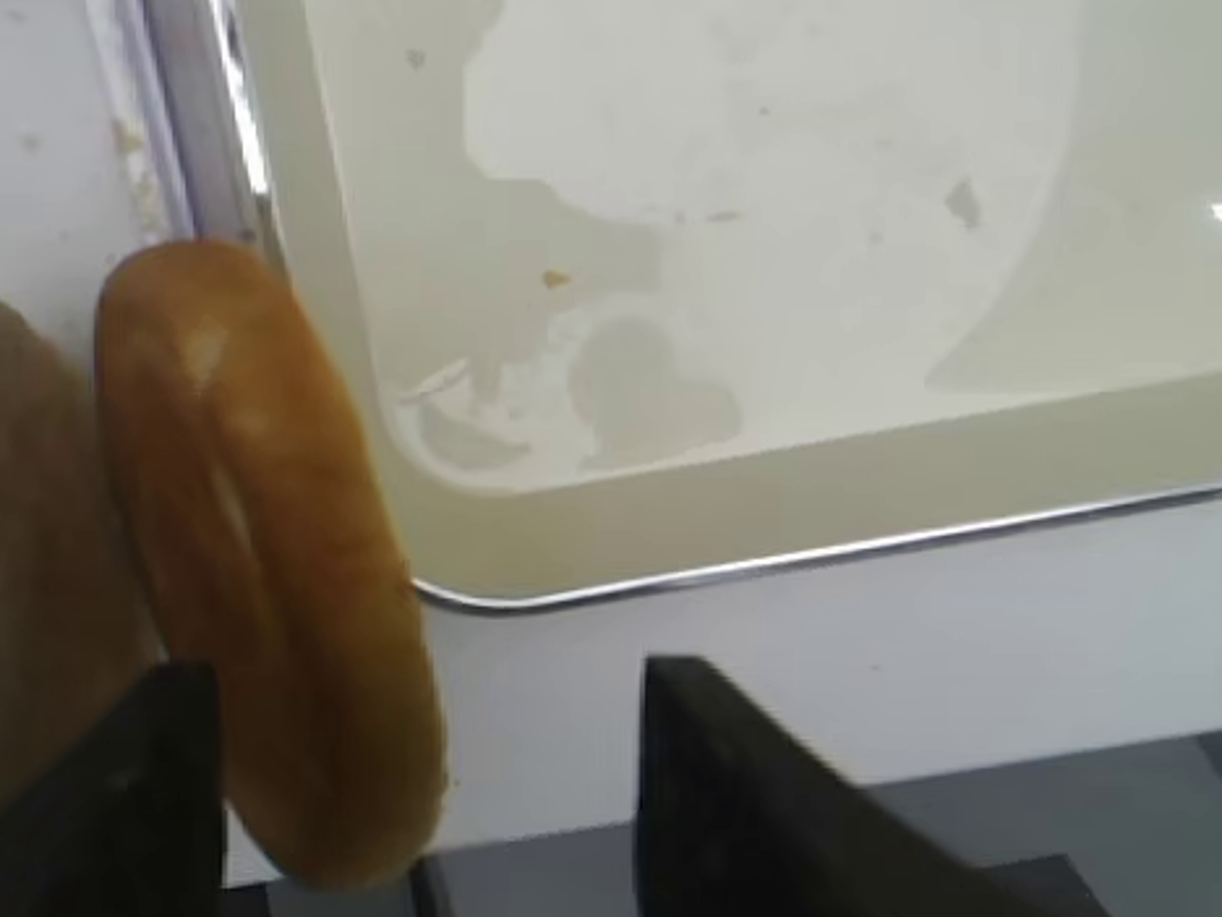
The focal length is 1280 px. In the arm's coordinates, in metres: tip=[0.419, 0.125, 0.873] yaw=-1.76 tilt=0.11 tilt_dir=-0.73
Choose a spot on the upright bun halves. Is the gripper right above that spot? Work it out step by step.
Upright bun halves: at (270, 557)
Going straight down, the gripper lands at: (423, 678)
Gap right in the picture ≈ -0.017 m
Gap up in the picture ≈ 0.012 m
Picture right, in the arm's axes = (cos(yaw), sin(yaw)) = (cos(-1.76), sin(-1.76)) = (-0.188, -0.982)
Picture up, in the arm's axes = (-sin(yaw), cos(yaw)) = (0.982, -0.188)
Move = gap right × picture right + gap up × picture up = -0.017 × (-0.188, -0.982) + 0.012 × (0.982, -0.188) = (0.015, 0.014) m
Goal = tip + move = (0.419, 0.125) + (0.015, 0.014) = (0.434, 0.139) m
Distance to move = √(0.015² + 0.014²) = 0.021 m
Lined up (within 0.02 m)? 0.021 ≥ 0.02, so no
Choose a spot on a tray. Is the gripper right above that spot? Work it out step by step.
Tray: at (735, 531)
Going straight down, the gripper lands at: (423, 678)
Gap right in the picture ≈ 0.053 m
Gap up in the picture ≈ -0.007 m (as if seen from straight overhead; perspective puts the point's pixel above the landing spot)
Picture right, in the arm's axes = (cos(yaw), sin(yaw)) = (cos(-1.76), sin(-1.76)) = (-0.188, -0.982)
Picture up, in the arm's axes = (-sin(yaw), cos(yaw)) = (0.982, -0.188)
Move = gap right × picture right + gap up × picture up = 0.053 × (-0.188, -0.982) + (-0.007) × (0.982, -0.188) = (-0.017, -0.051) m
Goal = tip + move = (0.419, 0.125) + (-0.017, -0.051) = (0.402, 0.074) m
Distance to move = √((-0.017)² + (-0.051)²) = 0.054 m
Lined up (within 0.02 m)? 0.054 ≥ 0.02, so no
